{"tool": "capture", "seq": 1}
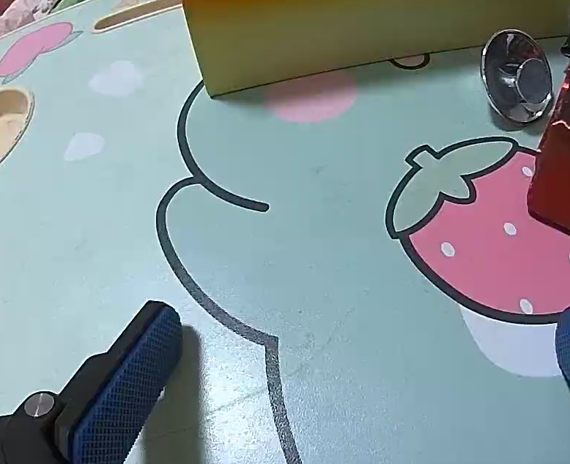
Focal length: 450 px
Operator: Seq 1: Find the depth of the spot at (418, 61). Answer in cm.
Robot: 17.4 cm
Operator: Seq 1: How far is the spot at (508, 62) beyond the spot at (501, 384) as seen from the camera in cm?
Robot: 3.5 cm
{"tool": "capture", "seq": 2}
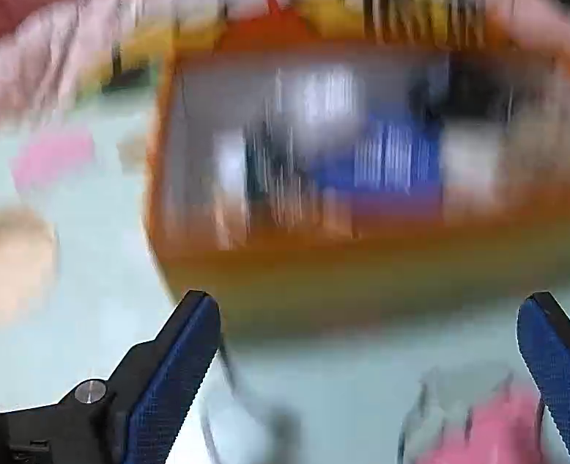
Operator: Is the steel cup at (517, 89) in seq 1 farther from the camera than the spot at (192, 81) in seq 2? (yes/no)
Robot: no
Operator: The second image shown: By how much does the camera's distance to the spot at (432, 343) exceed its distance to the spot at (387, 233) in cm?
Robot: 3.8 cm
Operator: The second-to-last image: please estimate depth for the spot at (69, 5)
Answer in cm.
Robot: 26.8 cm
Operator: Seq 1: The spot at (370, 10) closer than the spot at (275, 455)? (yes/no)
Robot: no
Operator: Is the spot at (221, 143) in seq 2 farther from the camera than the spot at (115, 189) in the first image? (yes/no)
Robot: yes
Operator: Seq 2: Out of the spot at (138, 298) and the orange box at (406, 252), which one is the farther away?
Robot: the spot at (138, 298)
